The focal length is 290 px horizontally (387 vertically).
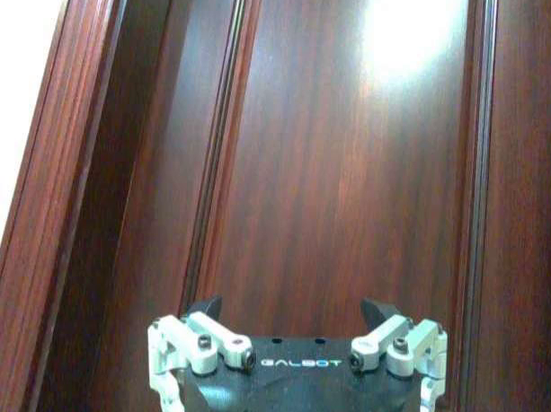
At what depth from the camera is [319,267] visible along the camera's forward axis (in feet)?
1.38

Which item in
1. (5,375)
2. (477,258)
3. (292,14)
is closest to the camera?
(5,375)

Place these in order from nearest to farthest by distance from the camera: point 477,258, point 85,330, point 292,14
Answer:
point 85,330 < point 477,258 < point 292,14

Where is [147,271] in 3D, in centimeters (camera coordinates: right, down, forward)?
(-18.1, 6.9, 41.1)

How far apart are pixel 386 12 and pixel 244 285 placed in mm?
393

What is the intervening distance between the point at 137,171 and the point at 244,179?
15.2 centimetres

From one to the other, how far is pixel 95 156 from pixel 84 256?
90mm

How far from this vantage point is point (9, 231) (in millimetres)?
336

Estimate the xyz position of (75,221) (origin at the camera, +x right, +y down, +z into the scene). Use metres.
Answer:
(-0.230, 0.013, 0.334)

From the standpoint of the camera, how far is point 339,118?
17.63 inches

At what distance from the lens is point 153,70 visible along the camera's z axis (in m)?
0.42

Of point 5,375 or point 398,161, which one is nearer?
point 5,375

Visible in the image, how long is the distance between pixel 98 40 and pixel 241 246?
10.61 inches

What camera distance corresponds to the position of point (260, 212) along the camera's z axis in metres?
0.43

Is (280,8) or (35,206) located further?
(280,8)

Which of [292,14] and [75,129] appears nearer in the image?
[75,129]

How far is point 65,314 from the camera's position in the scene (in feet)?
1.08

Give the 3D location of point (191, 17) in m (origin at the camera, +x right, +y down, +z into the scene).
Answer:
(-0.135, -0.225, 0.464)

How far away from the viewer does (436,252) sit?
41.4 cm

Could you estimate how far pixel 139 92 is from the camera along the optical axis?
15.68 inches

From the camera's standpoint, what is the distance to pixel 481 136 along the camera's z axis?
433 mm

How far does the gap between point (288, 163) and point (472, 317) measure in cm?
30.4

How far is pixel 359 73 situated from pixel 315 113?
0.09 meters
